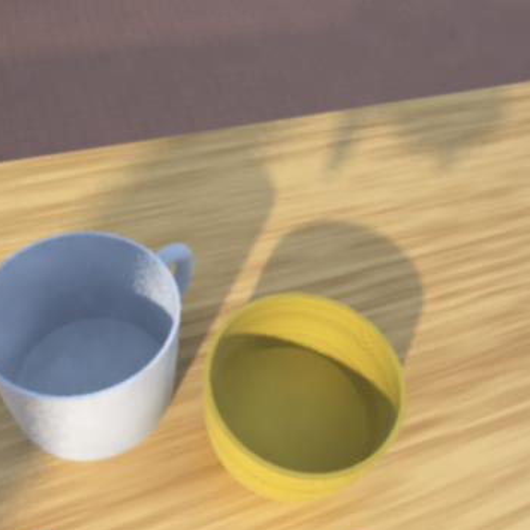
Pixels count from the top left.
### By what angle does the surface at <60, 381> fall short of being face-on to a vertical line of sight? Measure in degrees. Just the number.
0

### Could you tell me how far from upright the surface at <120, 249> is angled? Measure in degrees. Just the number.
1

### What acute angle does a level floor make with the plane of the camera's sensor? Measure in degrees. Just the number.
39

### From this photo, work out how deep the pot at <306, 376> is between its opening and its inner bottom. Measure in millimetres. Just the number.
46

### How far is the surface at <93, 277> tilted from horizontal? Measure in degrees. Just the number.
88

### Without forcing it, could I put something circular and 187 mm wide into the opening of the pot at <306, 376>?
no

